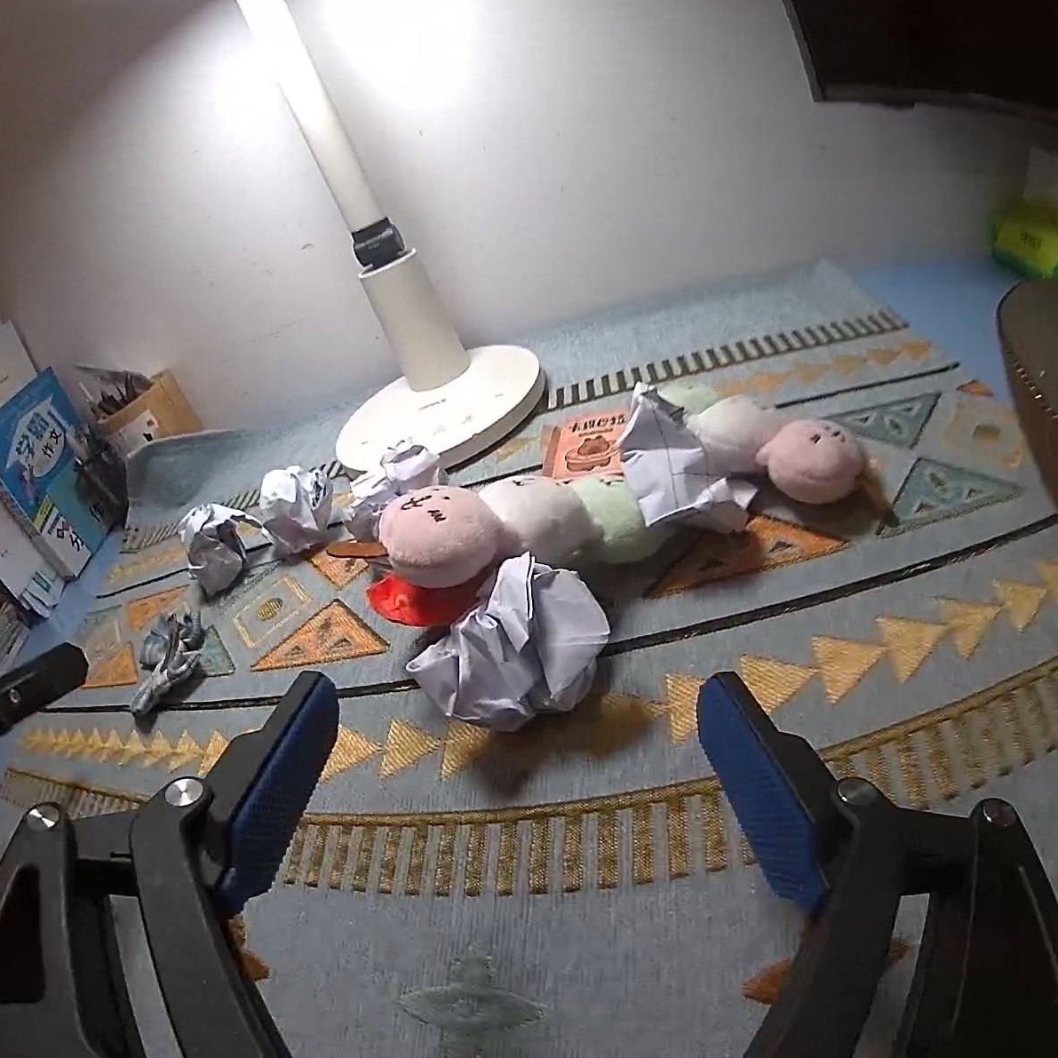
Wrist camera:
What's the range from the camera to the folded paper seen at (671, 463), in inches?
7.4 in.
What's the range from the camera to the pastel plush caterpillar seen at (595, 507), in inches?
7.9 in.
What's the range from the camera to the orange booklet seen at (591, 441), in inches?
10.2 in.
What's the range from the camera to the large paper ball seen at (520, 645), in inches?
6.1 in.
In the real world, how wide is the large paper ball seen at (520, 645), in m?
0.054 m.
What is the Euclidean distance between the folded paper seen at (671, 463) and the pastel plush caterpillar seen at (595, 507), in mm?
32 mm.
